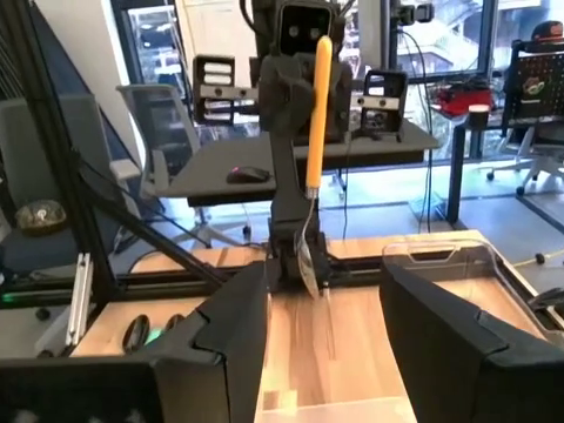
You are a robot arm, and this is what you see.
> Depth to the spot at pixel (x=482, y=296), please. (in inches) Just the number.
24.9
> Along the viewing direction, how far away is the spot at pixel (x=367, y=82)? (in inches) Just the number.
13.2
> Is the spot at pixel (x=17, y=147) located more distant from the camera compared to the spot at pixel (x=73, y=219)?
Yes.
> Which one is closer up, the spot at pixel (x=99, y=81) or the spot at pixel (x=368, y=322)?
spot at pixel (x=368, y=322)
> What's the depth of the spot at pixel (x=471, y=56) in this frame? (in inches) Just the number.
127.8
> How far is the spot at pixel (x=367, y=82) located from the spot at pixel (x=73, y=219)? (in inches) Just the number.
21.7
